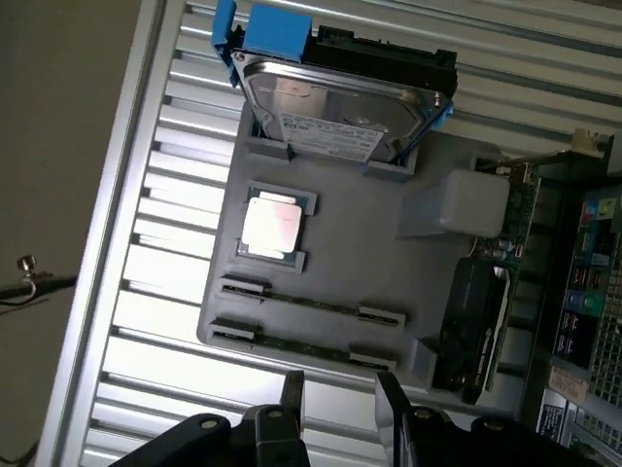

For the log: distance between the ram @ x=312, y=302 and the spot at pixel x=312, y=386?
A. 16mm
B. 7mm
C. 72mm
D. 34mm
C
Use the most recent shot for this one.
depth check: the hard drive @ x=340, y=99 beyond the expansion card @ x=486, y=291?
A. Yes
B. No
B
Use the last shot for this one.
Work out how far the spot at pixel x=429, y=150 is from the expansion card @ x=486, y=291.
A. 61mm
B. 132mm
B
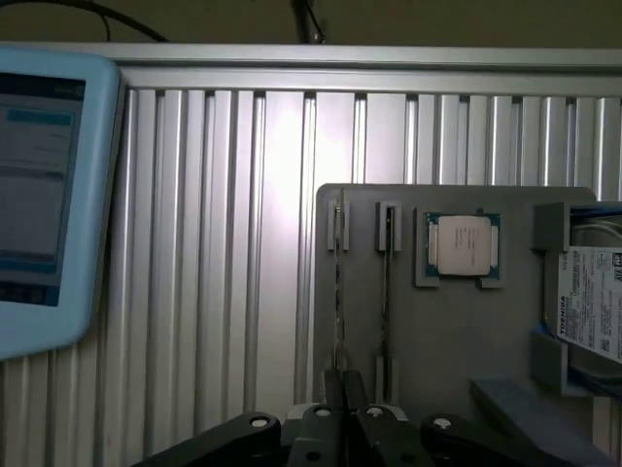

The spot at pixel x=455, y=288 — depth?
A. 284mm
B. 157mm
A
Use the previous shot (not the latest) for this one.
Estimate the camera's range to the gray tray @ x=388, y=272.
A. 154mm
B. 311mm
B
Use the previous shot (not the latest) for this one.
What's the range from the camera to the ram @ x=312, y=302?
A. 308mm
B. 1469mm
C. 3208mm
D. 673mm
A
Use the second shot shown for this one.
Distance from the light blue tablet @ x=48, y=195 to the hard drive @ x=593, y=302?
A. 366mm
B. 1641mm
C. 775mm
A
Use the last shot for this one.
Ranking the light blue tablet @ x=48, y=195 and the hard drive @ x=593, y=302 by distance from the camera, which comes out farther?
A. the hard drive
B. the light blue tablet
B
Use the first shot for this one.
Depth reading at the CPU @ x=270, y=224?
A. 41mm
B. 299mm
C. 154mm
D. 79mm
B
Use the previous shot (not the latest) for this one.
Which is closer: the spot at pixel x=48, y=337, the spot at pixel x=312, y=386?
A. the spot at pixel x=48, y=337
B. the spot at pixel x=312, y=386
B
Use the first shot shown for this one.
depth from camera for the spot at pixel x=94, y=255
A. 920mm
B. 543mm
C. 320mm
C
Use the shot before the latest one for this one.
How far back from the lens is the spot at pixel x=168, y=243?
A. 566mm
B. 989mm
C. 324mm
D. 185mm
C
